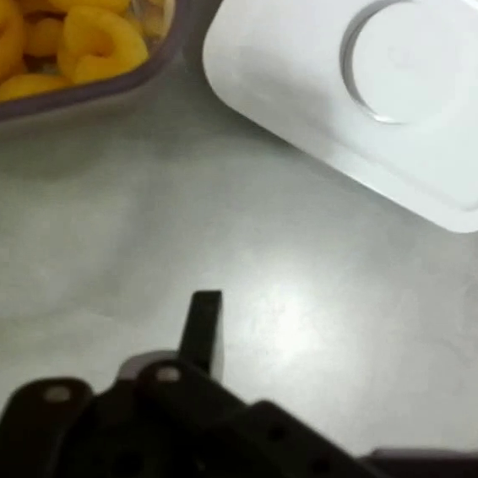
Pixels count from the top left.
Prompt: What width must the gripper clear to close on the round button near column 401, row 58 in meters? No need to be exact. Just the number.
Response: 0.06

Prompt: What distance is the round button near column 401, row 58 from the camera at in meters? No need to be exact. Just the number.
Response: 0.30

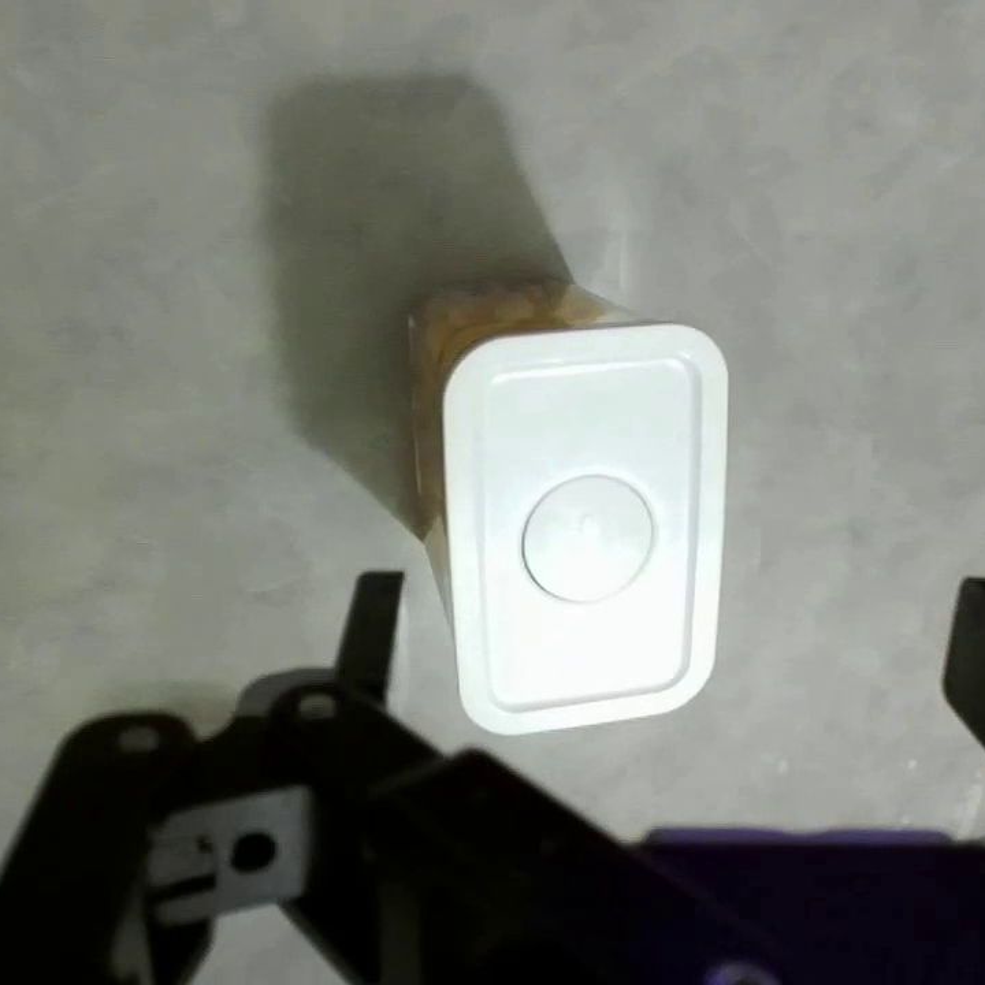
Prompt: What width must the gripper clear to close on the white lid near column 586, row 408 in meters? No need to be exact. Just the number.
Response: 0.10

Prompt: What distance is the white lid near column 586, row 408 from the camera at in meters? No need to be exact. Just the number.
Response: 0.36

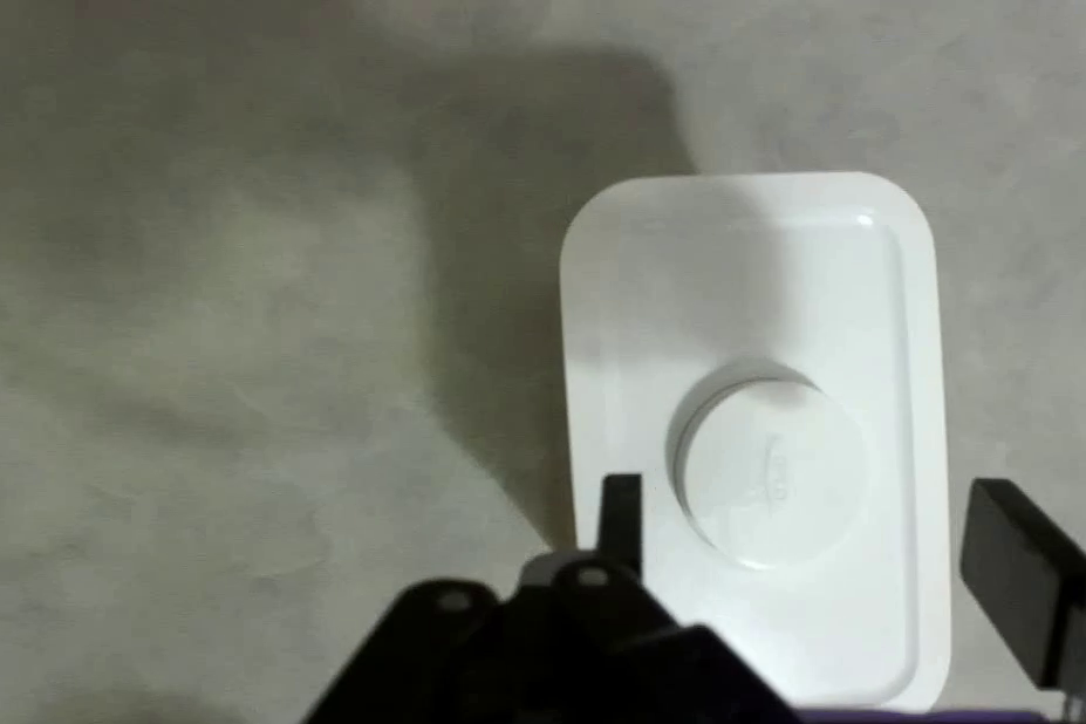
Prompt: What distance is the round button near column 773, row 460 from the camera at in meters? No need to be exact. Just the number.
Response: 0.23

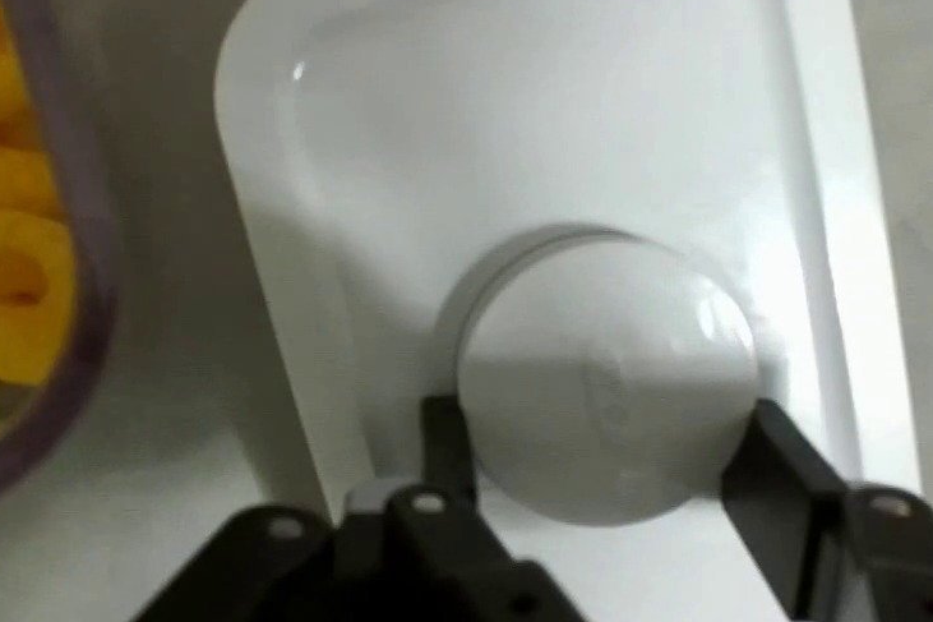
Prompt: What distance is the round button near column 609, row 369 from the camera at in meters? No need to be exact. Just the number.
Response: 0.16

